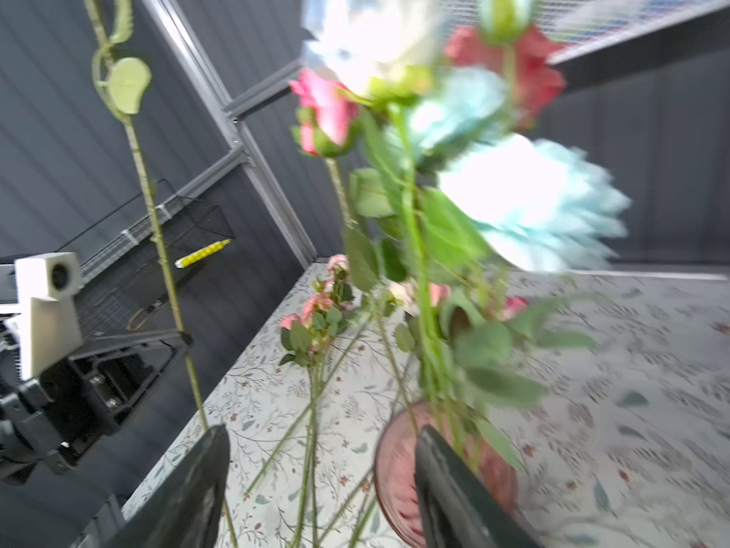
Give the 3D distance separating the spot at pixel (x=572, y=235) and the spot at pixel (x=184, y=486). Measure in cm.
Answer: 15.7 centimeters
Which one's nearer, the spot at pixel (x=184, y=486) or the spot at pixel (x=235, y=48)?
Answer: the spot at pixel (x=184, y=486)
how far away is the spot at pixel (x=572, y=235) from the camera in this shot
Measure in cm.
Answer: 14.0 centimeters
How much distance separates the camera from the spot at pixel (x=654, y=392)? Measure in cm.
Answer: 42.1 centimeters
Estimate the real-world distance between the spot at pixel (x=654, y=392) and the spot at pixel (x=235, y=48). Measure in cm.
Answer: 88.0 centimeters
What's the range from the camera to the spot at pixel (x=440, y=315)? Measure in cm.
Answer: 19.6 centimeters
For this image, determine the depth of the spot at pixel (x=261, y=90). Measure in cm.
Answer: 64.4 centimeters
What depth does the camera see the spot at pixel (x=198, y=41) at? Measure in cm.
Answer: 65.1 centimeters
